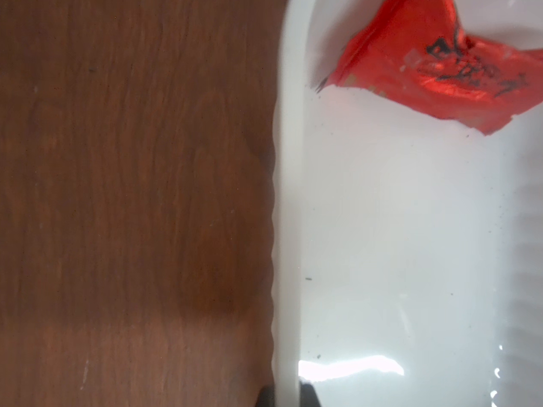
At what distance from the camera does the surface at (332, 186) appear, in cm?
Relative to the camera, the surface at (332, 186) sits at a depth of 13.8 cm.
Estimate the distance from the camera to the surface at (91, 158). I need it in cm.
The camera sees the surface at (91, 158) at a depth of 13.2 cm.
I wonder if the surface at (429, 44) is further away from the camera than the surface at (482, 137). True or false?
false
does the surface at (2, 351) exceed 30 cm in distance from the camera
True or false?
false
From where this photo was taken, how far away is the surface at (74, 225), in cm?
The camera sees the surface at (74, 225) at a depth of 13.0 cm.
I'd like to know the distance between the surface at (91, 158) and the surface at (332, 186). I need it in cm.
distance from the surface at (91, 158) to the surface at (332, 186) is roughly 10.8 cm
